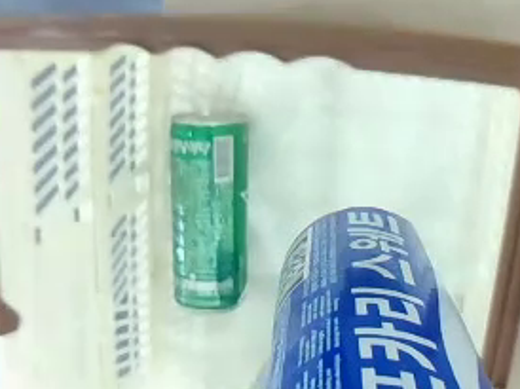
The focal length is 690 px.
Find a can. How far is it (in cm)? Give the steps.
Location: (207, 141)
Edges: (209, 116), (209, 308)
Apparent size = 308 - 116 = 192 px
Actual size: about 12.6 cm
Distance = focal length * actual size / apparent size = 690 * 12.6 / 192 = 45.3 cm
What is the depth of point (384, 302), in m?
0.14
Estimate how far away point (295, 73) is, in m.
0.45
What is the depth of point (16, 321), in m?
0.33
